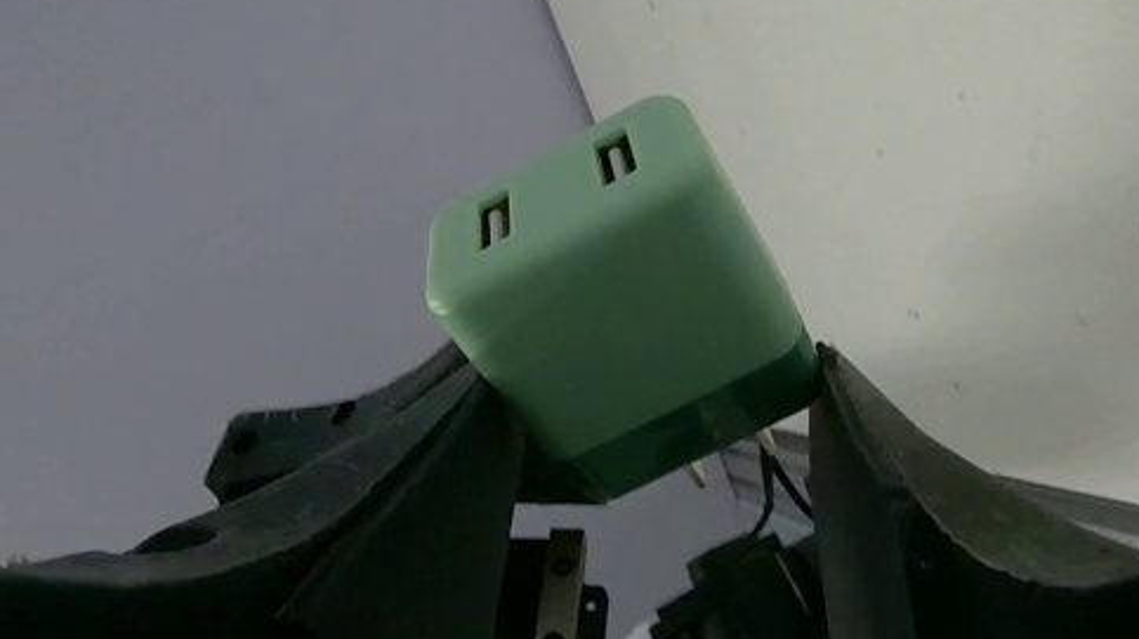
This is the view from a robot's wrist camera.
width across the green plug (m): 0.040
